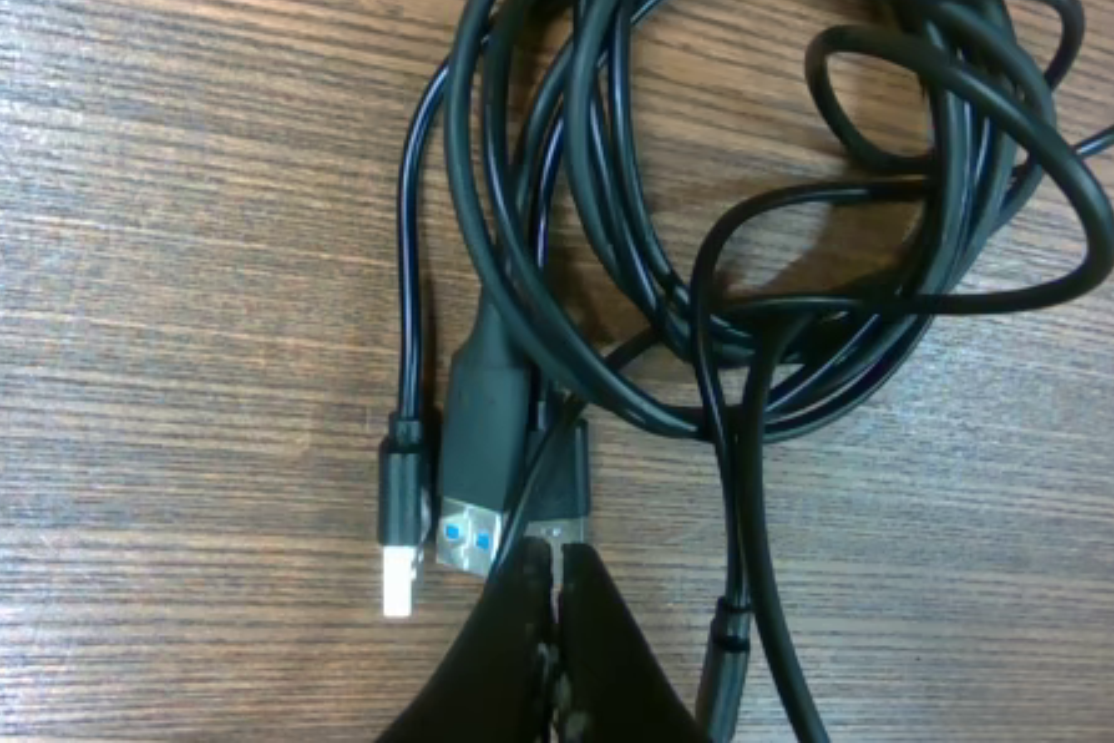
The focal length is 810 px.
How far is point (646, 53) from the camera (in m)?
0.146
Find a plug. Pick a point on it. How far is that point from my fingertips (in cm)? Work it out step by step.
Where the fingertips would meet: pixel (556, 582), depth ≈ 9.5 cm
Plug: pixel (489, 382), depth ≈ 13.3 cm
Forward = object depth - fingertip depth = 13.3 - 9.5 = 3.8 cm
Right of the fingertips ≈ -1.1 cm
Down from the fingertips ≈ -2.0 cm
Distance = sqrt(forward^2 + right^2 + down^2) = sqrt(3.8^2 + (-1.1)^2 + (-2.0)^2) = 4.4 cm
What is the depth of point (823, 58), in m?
0.146
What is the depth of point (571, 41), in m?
0.130
